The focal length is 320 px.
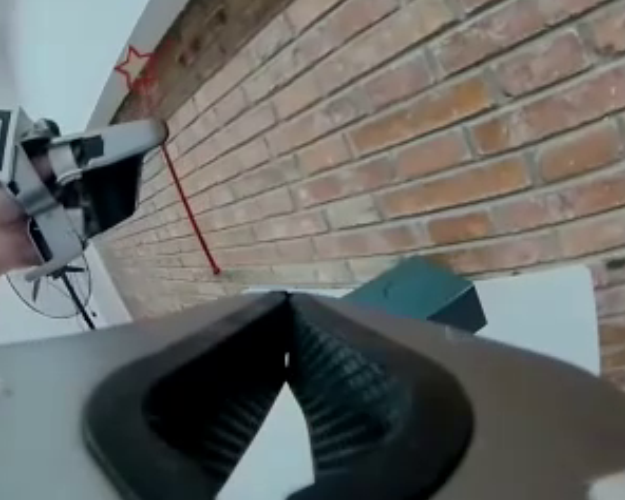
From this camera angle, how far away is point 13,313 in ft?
6.813

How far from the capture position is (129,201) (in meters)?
0.291

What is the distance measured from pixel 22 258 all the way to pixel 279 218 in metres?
0.524

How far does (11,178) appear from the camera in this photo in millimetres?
186

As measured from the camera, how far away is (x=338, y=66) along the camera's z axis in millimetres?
433

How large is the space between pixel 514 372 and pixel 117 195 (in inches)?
12.81

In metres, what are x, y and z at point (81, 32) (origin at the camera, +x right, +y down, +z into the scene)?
(-0.666, -0.567, 0.620)

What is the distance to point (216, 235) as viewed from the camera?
92.6cm

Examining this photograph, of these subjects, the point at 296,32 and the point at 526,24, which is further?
the point at 296,32

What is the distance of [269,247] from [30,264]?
0.579m

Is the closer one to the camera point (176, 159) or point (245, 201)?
point (245, 201)

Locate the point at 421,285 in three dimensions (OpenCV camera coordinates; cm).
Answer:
(15.0, 5.4, 45.2)

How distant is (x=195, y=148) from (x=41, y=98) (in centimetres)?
128.6

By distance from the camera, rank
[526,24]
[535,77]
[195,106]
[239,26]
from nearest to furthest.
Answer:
[526,24], [535,77], [239,26], [195,106]

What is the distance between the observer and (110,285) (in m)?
2.530

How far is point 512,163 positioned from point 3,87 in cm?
335.9

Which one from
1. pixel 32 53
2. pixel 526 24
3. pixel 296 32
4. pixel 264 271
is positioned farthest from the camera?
pixel 32 53

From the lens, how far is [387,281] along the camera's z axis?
0.505 metres

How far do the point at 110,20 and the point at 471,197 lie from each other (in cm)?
81.4

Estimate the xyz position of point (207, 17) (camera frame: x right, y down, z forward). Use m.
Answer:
(-0.221, -0.473, 0.520)

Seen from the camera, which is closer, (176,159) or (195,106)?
(195,106)

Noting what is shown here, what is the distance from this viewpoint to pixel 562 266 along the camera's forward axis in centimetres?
41.1

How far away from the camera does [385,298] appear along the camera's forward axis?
18.45 inches
